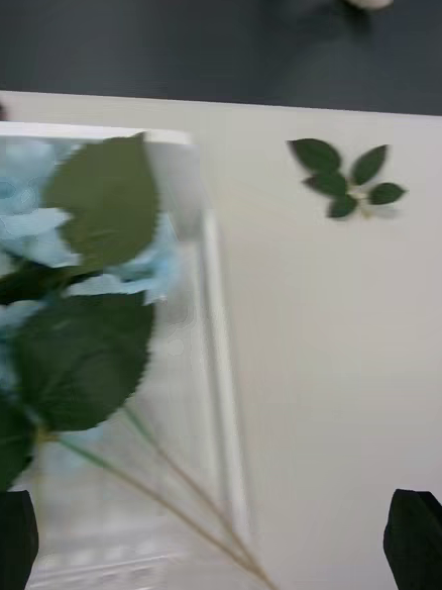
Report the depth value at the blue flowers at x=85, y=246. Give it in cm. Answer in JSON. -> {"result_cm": 30.3}
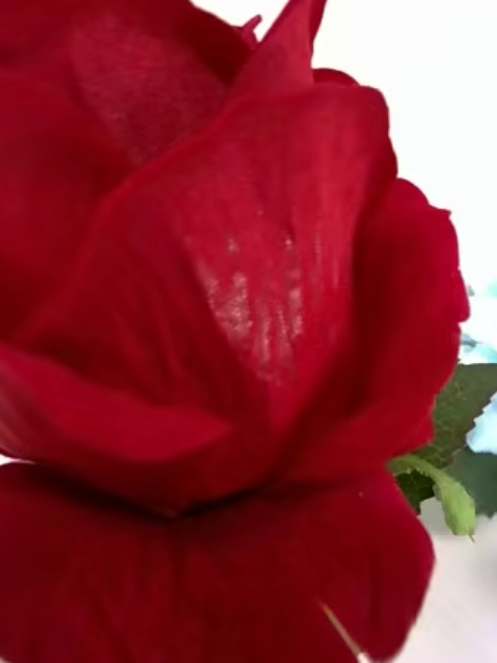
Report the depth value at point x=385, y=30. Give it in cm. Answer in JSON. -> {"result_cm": 29.3}
